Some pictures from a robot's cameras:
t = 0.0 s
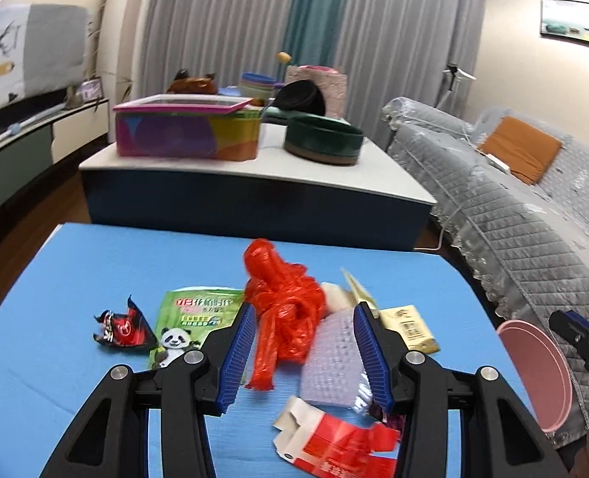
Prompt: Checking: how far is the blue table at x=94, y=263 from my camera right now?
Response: About 11.1 inches.

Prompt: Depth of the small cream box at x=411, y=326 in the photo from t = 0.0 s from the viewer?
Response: I'd estimate 10.0 inches.

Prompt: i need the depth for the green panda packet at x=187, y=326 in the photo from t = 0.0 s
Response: Maybe 9.3 inches.

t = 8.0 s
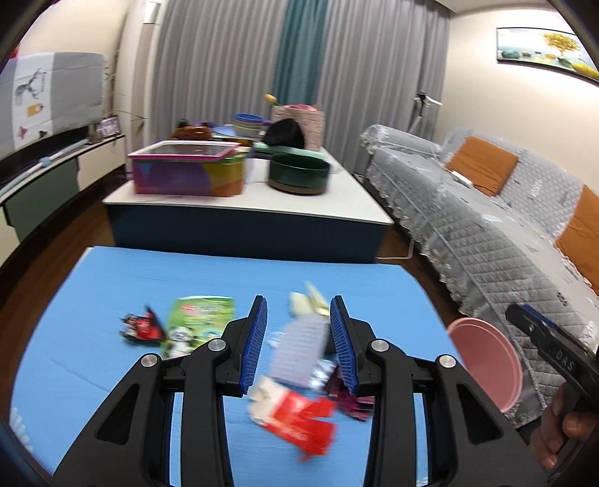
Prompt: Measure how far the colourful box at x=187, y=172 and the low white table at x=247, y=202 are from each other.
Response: It comes to 5.0 inches.

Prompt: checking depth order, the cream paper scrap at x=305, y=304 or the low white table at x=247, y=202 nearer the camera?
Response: The cream paper scrap is closer.

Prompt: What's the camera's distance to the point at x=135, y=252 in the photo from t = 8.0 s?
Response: Roughly 15.0 inches from the viewpoint.

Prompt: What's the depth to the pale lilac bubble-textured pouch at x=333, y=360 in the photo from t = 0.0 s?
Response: 7.7 inches, roughly.

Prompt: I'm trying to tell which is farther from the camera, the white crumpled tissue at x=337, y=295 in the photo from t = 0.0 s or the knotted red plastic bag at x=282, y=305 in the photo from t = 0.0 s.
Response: I'd go with the white crumpled tissue.

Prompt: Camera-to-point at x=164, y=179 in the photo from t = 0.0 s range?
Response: That's 13.1 inches.

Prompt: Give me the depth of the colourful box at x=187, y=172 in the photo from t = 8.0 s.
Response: Around 14.5 inches.

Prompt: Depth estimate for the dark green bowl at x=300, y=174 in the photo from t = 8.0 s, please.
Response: Maybe 17.4 inches.

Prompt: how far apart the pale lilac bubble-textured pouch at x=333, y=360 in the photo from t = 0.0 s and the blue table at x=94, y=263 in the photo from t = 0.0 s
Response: That's roughly 12.9 inches.

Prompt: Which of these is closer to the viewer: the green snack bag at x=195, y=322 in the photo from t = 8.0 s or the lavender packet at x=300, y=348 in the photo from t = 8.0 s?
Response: Pretty sure it's the lavender packet.

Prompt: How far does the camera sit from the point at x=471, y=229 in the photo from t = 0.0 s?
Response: Around 33.5 inches.

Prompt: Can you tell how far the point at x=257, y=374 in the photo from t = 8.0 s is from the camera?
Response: Around 9.7 inches.

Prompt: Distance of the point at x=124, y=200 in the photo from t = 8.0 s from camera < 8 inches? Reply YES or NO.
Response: NO

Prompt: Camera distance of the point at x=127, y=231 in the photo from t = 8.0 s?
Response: Roughly 14.8 inches.

